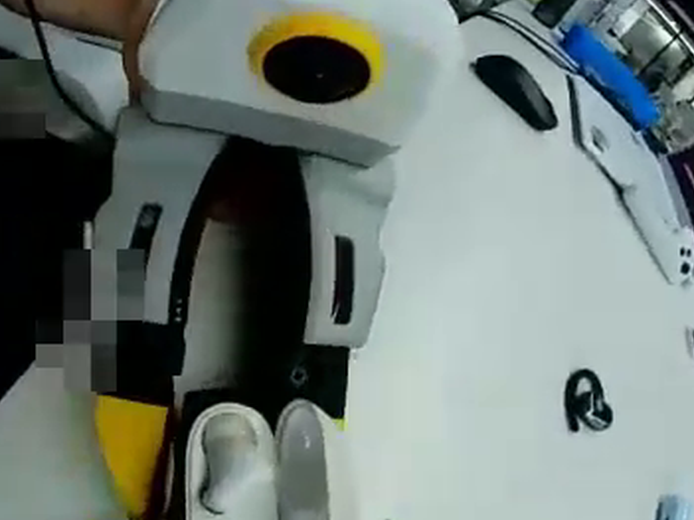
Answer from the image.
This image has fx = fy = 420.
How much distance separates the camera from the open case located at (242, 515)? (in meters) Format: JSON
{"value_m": 0.083}
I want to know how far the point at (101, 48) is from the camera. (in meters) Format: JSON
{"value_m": 0.318}
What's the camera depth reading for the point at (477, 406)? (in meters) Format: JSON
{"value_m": 0.182}
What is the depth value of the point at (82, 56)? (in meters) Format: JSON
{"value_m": 0.302}
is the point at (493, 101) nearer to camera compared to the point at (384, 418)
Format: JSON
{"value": false}
